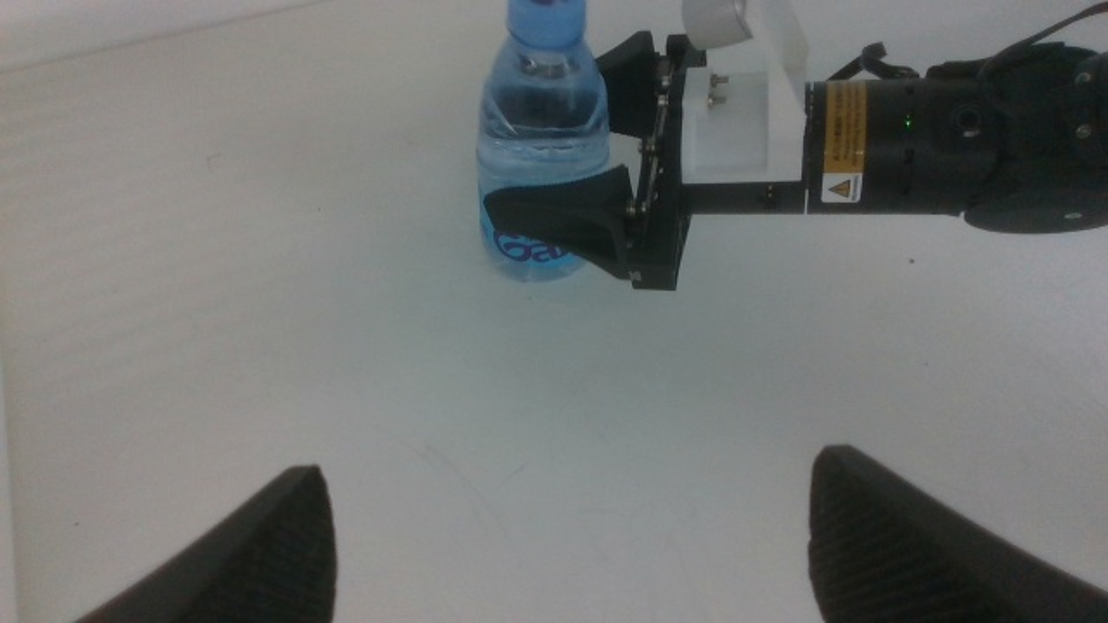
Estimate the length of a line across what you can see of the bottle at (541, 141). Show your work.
Actual span ~ 6.0 cm
Edges: (478, 141), (606, 141)
Span in the image = 606 - 478 = 128 px
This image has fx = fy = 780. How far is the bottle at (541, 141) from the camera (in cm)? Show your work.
Depth = focal length * actual span / span in the image = 780 * 6.0 / 128 = 36.6 cm
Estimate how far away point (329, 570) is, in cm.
11.5
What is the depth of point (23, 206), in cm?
47.3
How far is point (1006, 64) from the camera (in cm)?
29.7
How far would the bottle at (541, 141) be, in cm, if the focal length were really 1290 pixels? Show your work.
Depth = focal length * actual span / span in the image = 1290 * 6.0 / 128 = 60.5 cm
